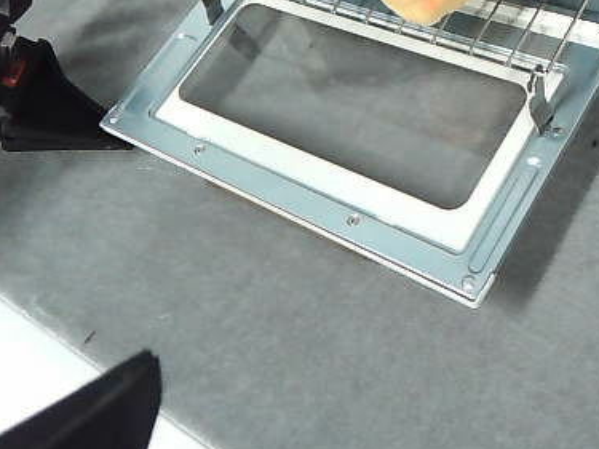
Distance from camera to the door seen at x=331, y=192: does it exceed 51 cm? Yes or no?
No
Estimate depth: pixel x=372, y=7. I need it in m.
Roughly 0.468 m from the viewpoint.
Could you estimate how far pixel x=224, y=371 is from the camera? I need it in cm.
Pixel x=224, y=371 sits about 42.9 cm away.
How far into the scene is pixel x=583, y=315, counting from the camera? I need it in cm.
Maybe 36.2 cm.
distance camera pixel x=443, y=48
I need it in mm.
I'd say 435 mm.
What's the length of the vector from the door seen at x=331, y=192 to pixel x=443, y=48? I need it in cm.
About 12.0 cm, straight-line.
